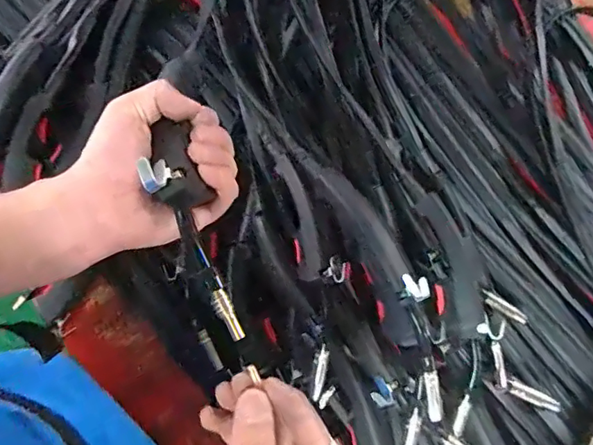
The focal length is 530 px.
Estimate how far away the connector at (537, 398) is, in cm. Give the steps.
Endpoints: (507, 384), (560, 411)
Actual span ≈ 6.5 cm
Apparent span = √((560 - 507)² + (411 - 384)²) = 59 px
Depth = focal length · actual span / apparent span = 530 · 6.5 / 59 = 58.4 cm
